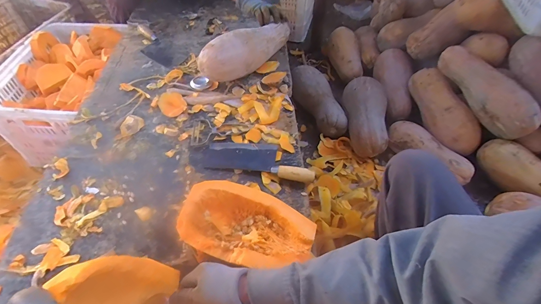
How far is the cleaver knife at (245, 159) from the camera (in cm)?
65.8
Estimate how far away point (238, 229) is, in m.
0.482
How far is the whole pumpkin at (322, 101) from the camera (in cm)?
114.4
